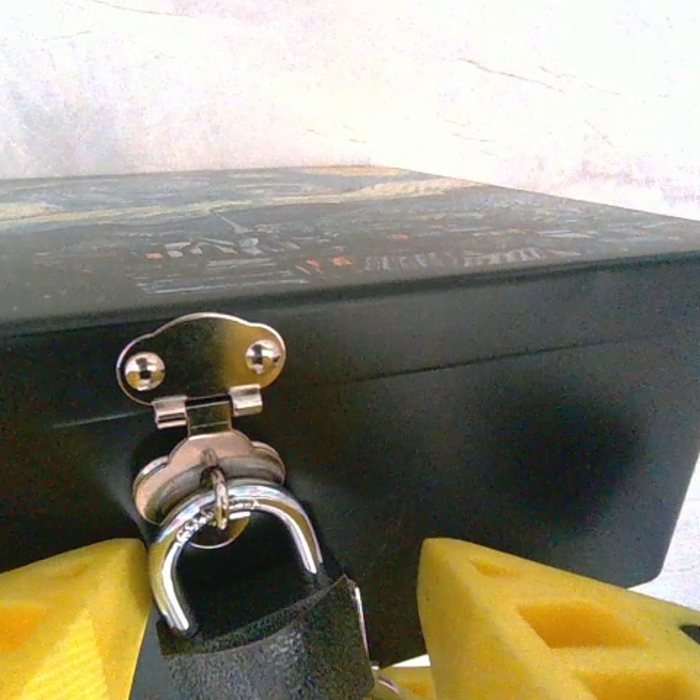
**Question:** Estimate the sideways and vertical offset of the dark box at (503, 395) from the gripper's line of sight.
**Answer:** right: 3.9 centimeters and up: 2.1 centimeters

**Question:** Gripper tips nearest to the hasp at (200, 363) or the small black padlock at (255, 648)?
**Answer:** the small black padlock

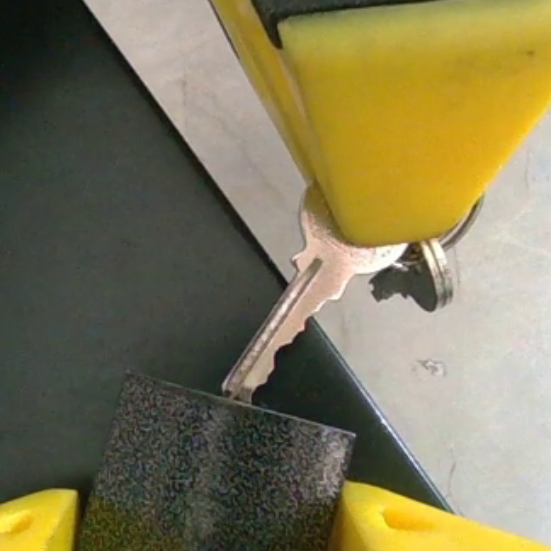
**Question:** Estimate the sideways and vertical offset of the key from the gripper's line of sight.
**Answer:** right: 1.2 centimeters and up: 2.6 centimeters

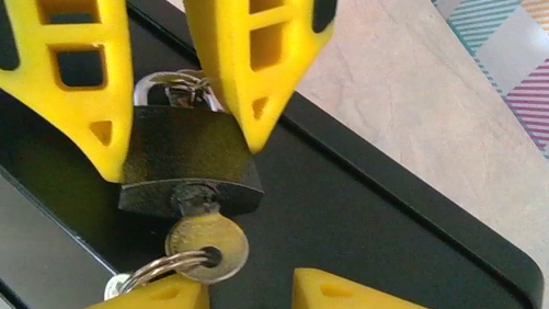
**Question:** Estimate the sideways and vertical offset of the padlock at (187, 160) from the gripper's line of sight.
**Answer:** left: 1.3 centimeters and up: 2.5 centimeters

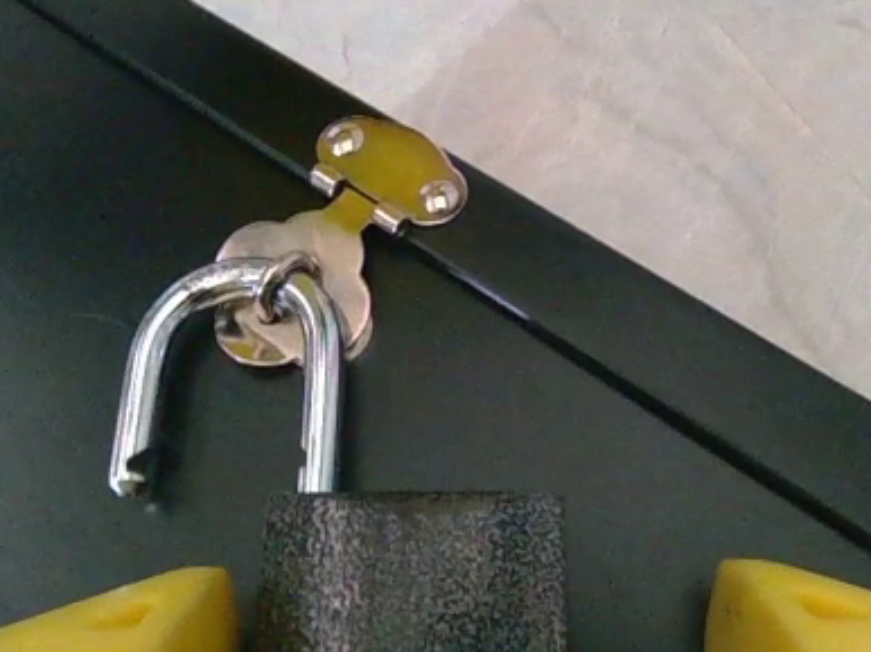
**Question:** Estimate the sideways and vertical offset of the hasp at (386, 168) from the gripper's line of sight.
**Answer:** left: 1.1 centimeters and up: 3.4 centimeters

